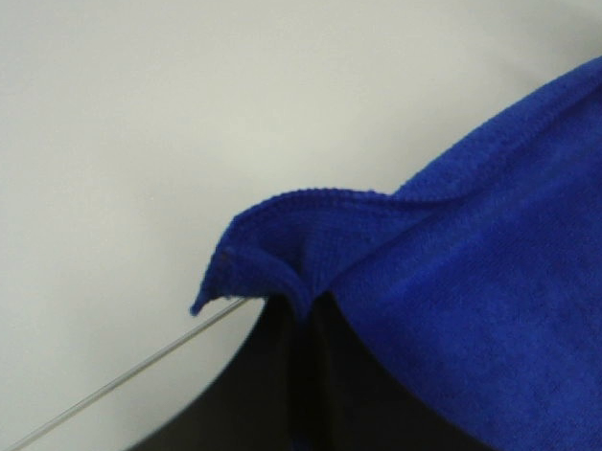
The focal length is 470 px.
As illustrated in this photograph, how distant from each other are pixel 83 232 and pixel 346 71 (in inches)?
8.90

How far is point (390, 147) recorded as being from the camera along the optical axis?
326 millimetres

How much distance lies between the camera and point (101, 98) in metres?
0.36

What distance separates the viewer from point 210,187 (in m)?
0.31

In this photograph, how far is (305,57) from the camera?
1.253 feet

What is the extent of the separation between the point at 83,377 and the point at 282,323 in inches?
7.55

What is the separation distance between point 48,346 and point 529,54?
1.298 feet

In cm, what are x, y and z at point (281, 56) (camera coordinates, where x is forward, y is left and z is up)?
(38.3, 1.6, 13.9)

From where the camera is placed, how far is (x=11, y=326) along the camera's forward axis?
26.4cm

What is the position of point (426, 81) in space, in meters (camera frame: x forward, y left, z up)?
(0.364, -0.097, 0.111)

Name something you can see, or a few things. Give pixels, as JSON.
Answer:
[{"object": "towel", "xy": [472, 261]}]

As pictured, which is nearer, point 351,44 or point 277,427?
point 277,427

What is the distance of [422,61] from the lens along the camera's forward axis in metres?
0.38

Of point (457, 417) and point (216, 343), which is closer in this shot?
point (457, 417)

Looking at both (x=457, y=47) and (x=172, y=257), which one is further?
(x=457, y=47)

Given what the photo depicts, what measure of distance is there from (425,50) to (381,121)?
0.09 m

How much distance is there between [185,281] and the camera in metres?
0.28

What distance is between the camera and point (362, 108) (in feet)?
1.14
